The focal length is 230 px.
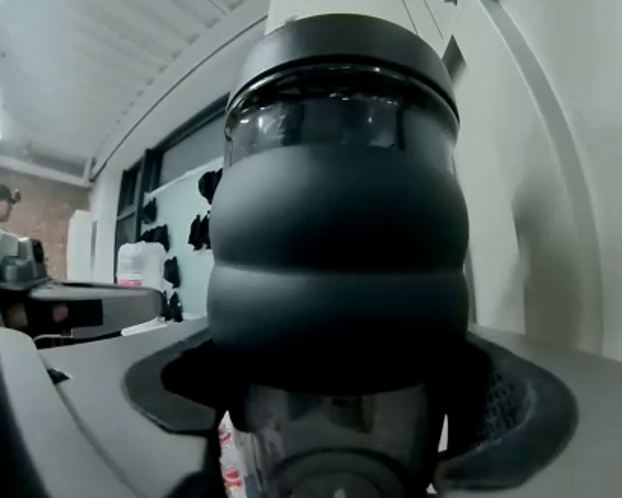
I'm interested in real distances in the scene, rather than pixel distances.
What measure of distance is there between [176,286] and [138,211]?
4.188ft

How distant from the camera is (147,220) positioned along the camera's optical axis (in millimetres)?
2450

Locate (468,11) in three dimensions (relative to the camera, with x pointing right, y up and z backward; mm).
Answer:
(116, 174, -90)

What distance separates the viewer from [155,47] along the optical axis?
137.4 centimetres

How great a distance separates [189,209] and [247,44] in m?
1.448

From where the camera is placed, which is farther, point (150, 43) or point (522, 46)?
point (150, 43)

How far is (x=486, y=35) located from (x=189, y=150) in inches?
104.02

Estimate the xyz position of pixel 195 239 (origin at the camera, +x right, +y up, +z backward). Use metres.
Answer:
(-0.947, 0.052, -1.823)

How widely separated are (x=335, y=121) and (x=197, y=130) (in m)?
2.637

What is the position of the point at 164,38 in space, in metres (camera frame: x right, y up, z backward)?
(-1.340, 1.704, -1.300)

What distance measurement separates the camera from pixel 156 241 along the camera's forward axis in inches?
87.21

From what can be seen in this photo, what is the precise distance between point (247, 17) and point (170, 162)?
185.3cm

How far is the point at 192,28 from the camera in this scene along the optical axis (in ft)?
4.129

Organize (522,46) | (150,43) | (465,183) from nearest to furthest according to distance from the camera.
(522,46) → (465,183) → (150,43)

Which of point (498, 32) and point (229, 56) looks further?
point (229, 56)

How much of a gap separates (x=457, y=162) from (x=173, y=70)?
255.7 cm

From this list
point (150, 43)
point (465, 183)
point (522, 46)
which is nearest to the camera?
point (522, 46)

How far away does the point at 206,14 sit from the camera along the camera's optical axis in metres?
1.154

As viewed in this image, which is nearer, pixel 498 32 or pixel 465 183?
pixel 498 32

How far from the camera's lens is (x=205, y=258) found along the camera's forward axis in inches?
71.90

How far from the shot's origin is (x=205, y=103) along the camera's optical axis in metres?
1.858

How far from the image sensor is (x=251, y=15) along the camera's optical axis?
3.651 ft

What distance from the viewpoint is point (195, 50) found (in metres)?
1.424
